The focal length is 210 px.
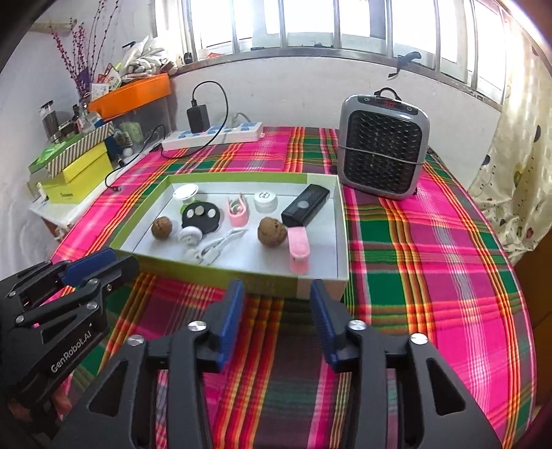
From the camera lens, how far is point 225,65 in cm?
45.2

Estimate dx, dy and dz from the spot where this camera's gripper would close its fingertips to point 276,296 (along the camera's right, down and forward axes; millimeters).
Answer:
(1, 18, 45)

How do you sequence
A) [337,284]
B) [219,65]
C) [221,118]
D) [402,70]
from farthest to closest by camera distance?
1. [221,118]
2. [219,65]
3. [402,70]
4. [337,284]

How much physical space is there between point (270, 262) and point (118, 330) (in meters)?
0.173

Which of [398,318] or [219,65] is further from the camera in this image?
[219,65]

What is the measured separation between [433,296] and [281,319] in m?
0.150

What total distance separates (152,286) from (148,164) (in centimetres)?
35.3

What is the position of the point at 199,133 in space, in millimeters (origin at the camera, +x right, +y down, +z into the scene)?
(-181, -235, 451)

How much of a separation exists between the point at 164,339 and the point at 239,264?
0.134 meters

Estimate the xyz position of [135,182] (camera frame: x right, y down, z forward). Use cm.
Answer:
(-28.3, -10.1, 35.9)

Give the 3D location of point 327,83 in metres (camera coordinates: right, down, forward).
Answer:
(0.138, -0.380, 0.438)

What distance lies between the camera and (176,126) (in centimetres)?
61.4

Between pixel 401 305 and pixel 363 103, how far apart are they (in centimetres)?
22.1

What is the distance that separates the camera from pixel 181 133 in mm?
479

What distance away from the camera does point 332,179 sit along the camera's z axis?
24.6cm

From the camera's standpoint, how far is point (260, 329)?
0.518 feet

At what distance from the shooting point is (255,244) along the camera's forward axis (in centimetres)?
22.0

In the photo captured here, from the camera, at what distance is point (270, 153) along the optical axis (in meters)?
0.383

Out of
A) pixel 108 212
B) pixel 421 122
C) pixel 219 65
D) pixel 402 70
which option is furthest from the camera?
pixel 219 65

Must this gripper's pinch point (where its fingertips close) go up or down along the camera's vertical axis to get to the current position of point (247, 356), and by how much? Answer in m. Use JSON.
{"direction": "down", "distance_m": 0.059}

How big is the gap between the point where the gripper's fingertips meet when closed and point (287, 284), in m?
0.030

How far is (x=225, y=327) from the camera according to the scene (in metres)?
0.078

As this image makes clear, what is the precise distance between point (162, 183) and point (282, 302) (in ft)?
0.760

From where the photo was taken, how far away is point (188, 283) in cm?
19.0

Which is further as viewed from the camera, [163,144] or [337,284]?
[163,144]

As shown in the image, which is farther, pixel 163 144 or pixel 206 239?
pixel 163 144

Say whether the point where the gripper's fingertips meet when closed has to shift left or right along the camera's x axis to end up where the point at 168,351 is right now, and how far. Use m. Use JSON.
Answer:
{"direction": "left", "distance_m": 0.042}
